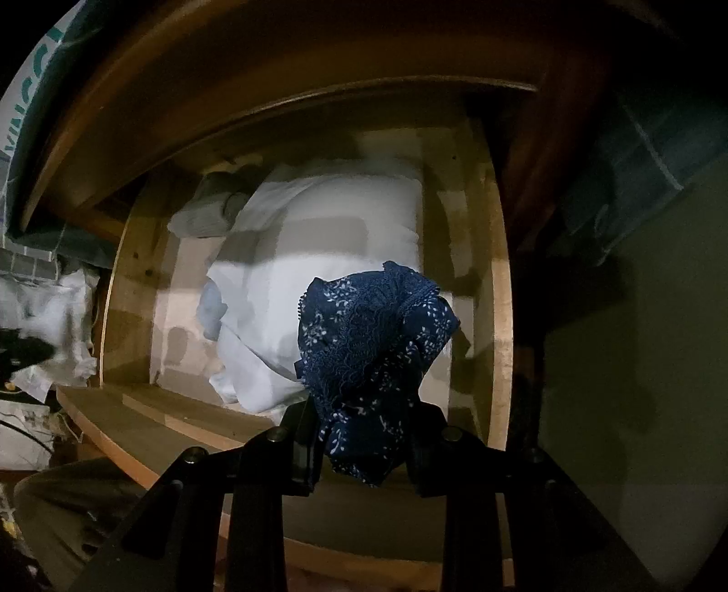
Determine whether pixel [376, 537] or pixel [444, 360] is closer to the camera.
pixel [376, 537]
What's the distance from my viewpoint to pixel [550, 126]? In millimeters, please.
roughly 88 mm
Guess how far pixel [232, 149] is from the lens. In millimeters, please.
roughly 263 mm
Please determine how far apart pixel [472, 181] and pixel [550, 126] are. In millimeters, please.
roughly 84 mm
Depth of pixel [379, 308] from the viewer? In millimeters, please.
roughly 107 mm
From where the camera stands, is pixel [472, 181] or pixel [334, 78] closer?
pixel [334, 78]
